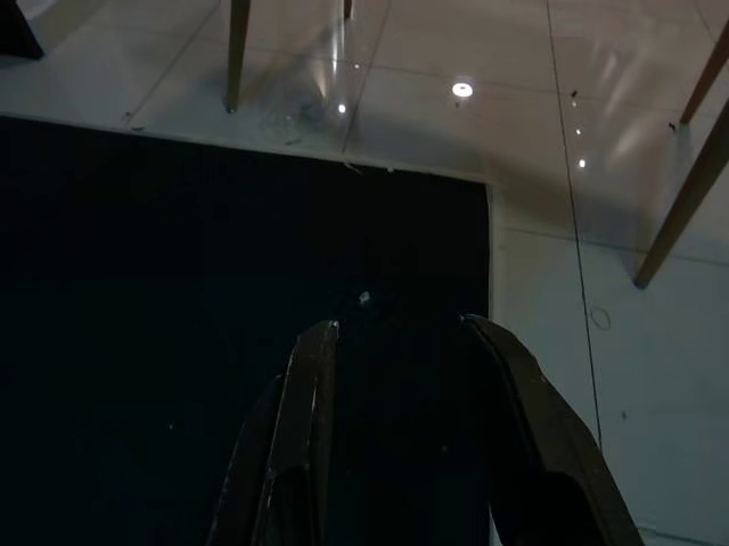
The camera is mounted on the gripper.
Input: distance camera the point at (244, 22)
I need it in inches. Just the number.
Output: 39.9
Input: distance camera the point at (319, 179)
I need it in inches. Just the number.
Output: 41.6
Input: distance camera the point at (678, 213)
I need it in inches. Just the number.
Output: 33.6
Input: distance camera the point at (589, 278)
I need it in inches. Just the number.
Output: 37.7
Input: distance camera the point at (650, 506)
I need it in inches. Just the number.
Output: 28.8
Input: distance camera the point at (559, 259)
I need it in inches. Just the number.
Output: 38.6
